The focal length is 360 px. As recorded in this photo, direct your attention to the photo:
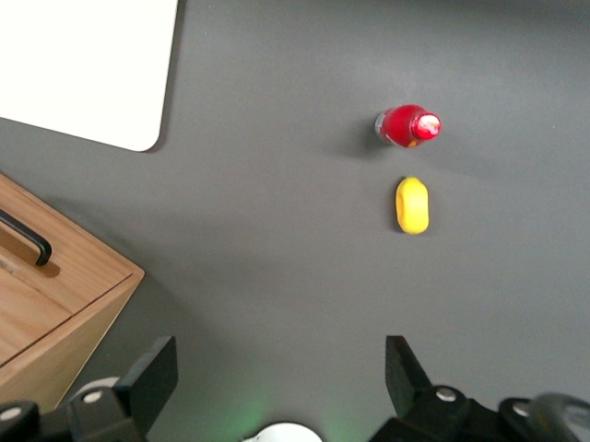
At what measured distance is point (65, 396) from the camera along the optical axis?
668 mm

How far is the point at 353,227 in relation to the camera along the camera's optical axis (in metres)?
0.56

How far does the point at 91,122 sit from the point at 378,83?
1.414 feet

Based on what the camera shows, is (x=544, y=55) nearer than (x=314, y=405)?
Yes

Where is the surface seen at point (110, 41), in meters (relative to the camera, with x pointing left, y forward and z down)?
(0.271, 0.504, -0.258)

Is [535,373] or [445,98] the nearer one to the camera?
[445,98]

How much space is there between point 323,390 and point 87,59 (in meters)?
0.66

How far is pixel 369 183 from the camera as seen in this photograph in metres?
0.54

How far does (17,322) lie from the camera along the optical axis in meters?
0.37

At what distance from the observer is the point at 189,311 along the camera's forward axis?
24.16 inches

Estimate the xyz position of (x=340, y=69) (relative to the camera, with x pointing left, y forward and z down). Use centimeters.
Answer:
(-5.9, 50.3, -21.7)

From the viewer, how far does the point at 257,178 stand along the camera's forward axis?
54.8 cm

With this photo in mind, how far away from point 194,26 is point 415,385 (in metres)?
0.54

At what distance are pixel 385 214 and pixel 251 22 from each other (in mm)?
341

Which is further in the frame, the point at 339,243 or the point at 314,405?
the point at 314,405

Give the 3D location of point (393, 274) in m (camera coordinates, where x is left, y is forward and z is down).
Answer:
(-0.154, 0.582, 0.088)

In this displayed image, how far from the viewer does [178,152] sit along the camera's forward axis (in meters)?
0.54

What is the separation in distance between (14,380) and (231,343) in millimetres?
331

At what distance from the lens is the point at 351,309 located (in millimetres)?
602

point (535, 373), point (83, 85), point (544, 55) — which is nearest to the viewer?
point (544, 55)

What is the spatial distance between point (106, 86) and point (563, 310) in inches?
31.87

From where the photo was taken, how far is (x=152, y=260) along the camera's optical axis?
0.59 meters

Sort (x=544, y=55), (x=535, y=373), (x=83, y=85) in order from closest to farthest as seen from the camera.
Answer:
(x=544, y=55), (x=83, y=85), (x=535, y=373)
